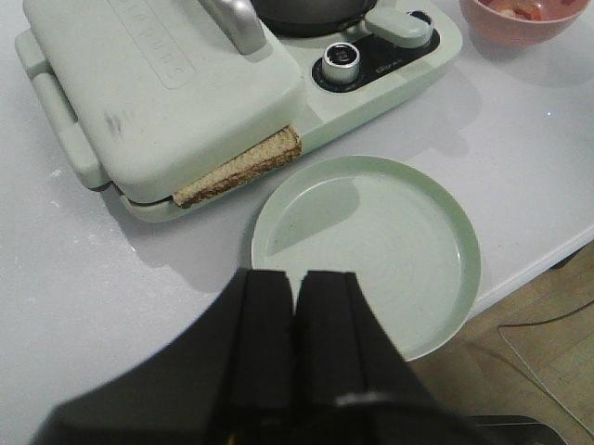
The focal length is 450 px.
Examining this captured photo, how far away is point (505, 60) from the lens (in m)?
0.503

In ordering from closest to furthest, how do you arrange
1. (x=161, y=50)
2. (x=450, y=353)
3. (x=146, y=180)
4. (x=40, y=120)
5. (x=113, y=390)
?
(x=113, y=390) < (x=146, y=180) < (x=161, y=50) < (x=40, y=120) < (x=450, y=353)

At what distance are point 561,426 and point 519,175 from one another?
2.916 feet

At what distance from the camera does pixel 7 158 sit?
447 mm

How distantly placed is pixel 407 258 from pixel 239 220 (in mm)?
150

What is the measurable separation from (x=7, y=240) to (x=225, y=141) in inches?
8.92

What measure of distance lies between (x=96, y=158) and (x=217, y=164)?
88 millimetres

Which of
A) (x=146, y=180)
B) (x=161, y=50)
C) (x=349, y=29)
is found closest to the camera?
(x=146, y=180)

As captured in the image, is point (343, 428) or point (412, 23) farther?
point (412, 23)

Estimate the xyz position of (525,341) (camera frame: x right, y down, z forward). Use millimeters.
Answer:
(560, 344, 1128)

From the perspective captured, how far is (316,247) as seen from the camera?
387mm

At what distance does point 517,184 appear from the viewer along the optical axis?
0.423 metres

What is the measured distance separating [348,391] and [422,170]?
383mm

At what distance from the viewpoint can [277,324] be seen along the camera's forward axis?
9.2cm

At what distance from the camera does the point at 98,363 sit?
0.349m

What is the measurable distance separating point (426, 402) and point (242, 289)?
4.8cm

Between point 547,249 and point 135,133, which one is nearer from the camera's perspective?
point 135,133

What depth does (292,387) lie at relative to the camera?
0.077 m

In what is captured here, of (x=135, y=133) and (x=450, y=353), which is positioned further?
(x=450, y=353)

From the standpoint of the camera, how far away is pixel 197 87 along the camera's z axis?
341 millimetres

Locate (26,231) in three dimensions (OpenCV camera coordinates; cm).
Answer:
(-24.0, 2.6, 40.6)

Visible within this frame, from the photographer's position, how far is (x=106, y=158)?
0.327m

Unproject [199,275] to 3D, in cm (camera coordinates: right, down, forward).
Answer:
(-8.3, 6.2, 38.3)
